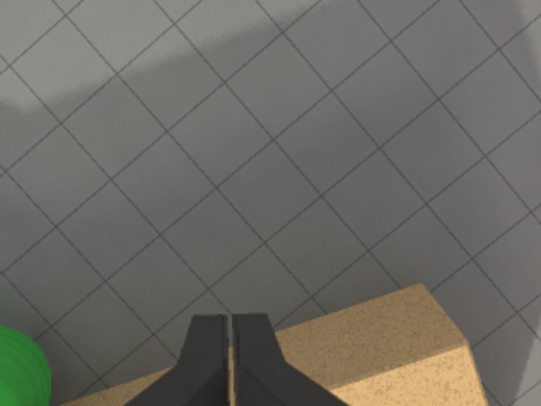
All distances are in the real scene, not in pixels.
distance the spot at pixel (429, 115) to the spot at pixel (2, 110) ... 0.13 meters
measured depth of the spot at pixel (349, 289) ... 0.22 meters
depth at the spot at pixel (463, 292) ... 0.22 meters
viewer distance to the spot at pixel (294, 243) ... 0.22 meters
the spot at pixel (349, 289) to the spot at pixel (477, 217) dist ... 0.04 meters
